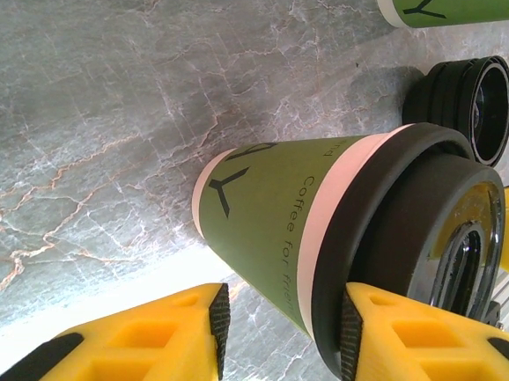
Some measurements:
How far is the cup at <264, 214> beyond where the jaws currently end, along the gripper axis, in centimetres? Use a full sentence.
The axial distance from the jaws to the cup at <264, 214> is 2.9 cm.
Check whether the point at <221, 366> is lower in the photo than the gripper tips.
Yes.
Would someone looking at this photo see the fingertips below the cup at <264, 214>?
Yes.
